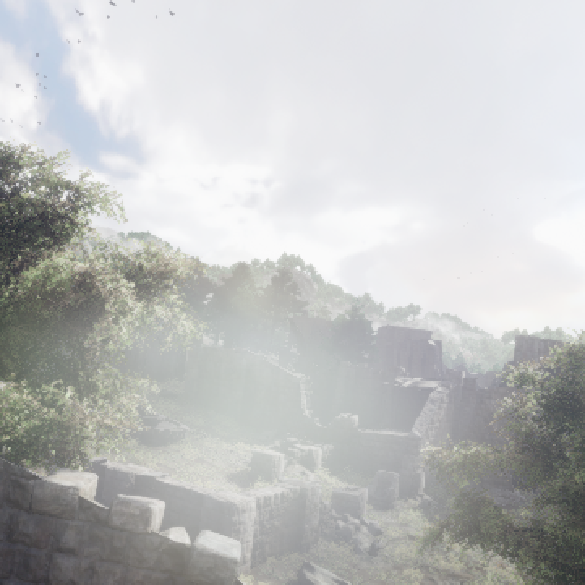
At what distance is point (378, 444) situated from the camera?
115 feet

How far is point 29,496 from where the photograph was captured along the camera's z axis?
725cm

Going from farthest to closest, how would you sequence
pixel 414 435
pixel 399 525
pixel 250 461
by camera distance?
pixel 414 435 → pixel 250 461 → pixel 399 525

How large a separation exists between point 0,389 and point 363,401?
40.7 m

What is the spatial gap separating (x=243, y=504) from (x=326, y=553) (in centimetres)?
575

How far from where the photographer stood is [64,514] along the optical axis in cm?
715

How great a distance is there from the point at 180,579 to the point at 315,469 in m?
25.5

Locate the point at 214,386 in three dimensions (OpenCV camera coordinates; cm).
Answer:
(-665, 818, 4272)

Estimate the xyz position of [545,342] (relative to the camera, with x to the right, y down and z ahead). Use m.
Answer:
(20.55, 4.47, 43.94)

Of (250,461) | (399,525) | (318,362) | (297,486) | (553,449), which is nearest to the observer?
(553,449)

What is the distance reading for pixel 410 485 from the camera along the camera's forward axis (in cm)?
3246

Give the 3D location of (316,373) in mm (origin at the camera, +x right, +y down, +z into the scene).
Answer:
(2948, 11087, 67677)

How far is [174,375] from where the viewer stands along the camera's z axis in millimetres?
50604

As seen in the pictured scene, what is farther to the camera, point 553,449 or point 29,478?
point 553,449

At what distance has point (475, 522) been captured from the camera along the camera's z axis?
516 inches

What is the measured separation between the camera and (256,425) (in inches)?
1574

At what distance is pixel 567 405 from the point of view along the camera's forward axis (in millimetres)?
12626

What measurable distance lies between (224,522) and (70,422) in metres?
9.52

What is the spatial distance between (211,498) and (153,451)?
31.9 feet

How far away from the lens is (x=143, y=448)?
84.7 ft

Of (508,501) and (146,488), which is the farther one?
(508,501)

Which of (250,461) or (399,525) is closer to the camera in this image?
(399,525)

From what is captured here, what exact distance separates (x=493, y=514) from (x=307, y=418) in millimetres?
25741
